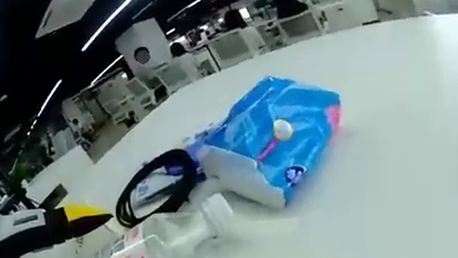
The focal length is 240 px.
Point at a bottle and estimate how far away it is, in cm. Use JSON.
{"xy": [165, 246], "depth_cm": 17.4}
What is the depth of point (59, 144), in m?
2.434
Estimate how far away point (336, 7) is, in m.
2.173
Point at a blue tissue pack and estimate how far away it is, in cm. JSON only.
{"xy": [272, 135], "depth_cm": 19.4}
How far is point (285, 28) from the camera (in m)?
2.197
